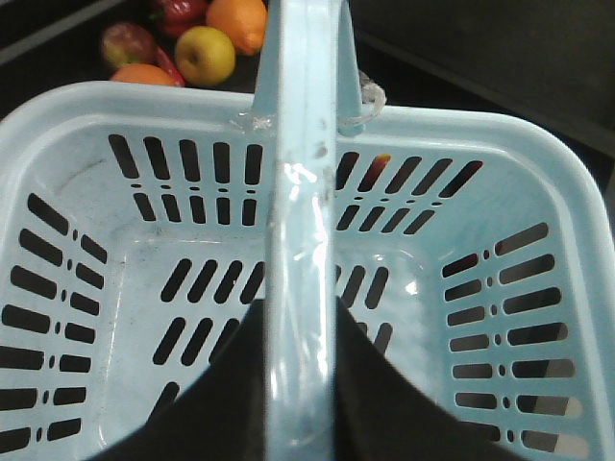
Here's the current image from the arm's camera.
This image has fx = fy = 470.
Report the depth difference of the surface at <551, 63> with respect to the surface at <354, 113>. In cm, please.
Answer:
Estimated 48.7 cm.
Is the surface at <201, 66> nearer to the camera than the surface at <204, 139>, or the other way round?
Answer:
Pretty sure it's the surface at <204, 139>.
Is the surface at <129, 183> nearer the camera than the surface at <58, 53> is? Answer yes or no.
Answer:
Yes.
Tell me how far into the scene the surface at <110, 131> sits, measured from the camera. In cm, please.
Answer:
The camera is 22.3 cm from the surface at <110, 131>.
